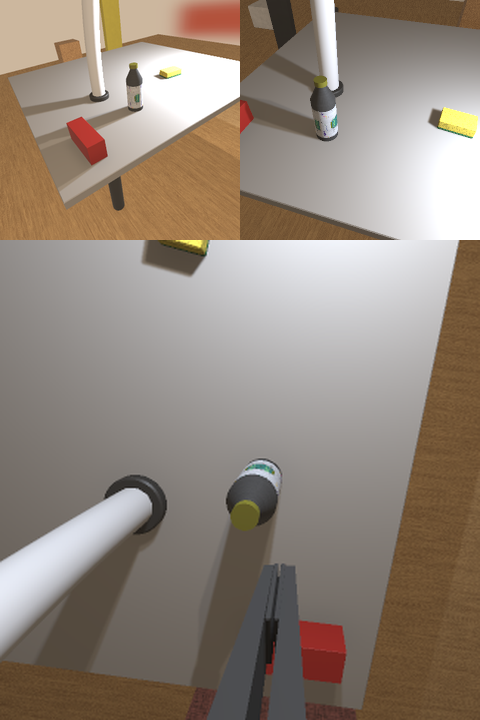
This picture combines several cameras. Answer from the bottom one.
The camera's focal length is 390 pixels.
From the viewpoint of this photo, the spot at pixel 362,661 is 0.627m away.
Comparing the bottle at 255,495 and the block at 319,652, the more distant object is the block.
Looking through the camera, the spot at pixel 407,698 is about 1.663m away.
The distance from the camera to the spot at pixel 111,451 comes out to 0.609m.
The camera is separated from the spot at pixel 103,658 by 0.700m.
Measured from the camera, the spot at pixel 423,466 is 1.417m away.
